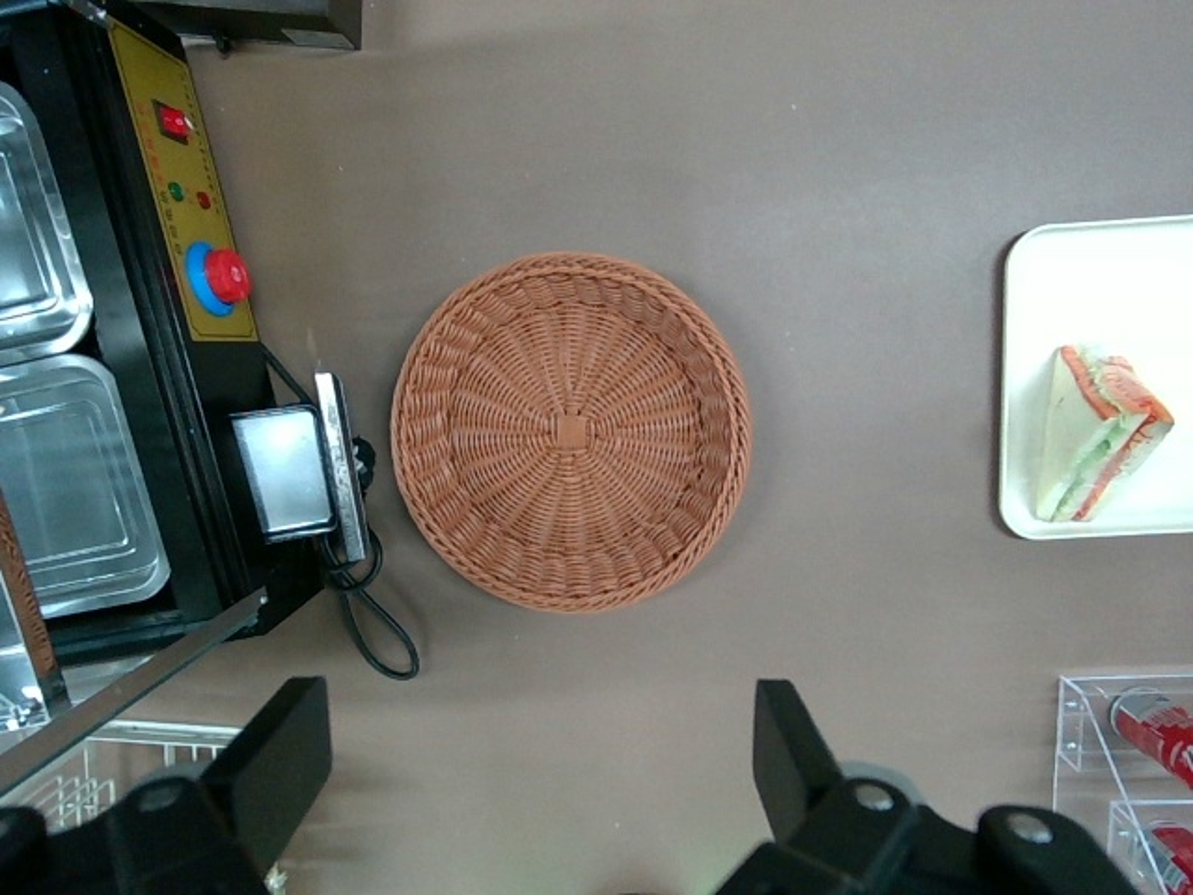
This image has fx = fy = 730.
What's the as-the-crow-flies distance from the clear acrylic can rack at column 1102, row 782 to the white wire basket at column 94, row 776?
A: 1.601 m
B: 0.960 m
B
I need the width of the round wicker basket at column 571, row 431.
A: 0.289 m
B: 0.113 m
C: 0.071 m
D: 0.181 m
A
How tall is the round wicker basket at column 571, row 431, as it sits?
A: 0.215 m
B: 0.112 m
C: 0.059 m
C
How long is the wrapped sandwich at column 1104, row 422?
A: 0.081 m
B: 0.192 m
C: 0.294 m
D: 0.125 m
D
